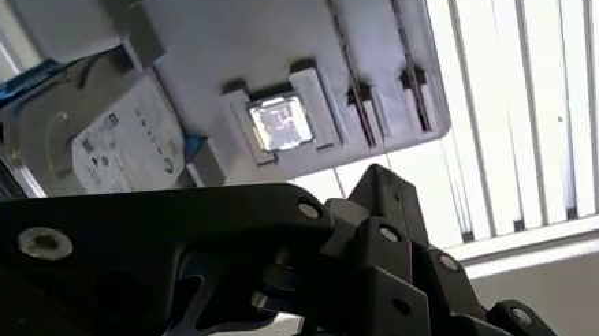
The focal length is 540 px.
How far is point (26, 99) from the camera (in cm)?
22.8
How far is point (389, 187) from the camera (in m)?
0.150
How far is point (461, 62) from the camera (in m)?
0.345
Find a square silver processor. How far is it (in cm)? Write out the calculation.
Pixel: (283, 130)
Edges: (271, 97), (289, 150)
Apparent size = sqrt((289 - 271)^2 + (150 - 97)^2) = 56 px
True size: about 3.6 cm
Distance = focal length * true size / apparent size = 540 * 3.6 / 56 = 34.7 cm
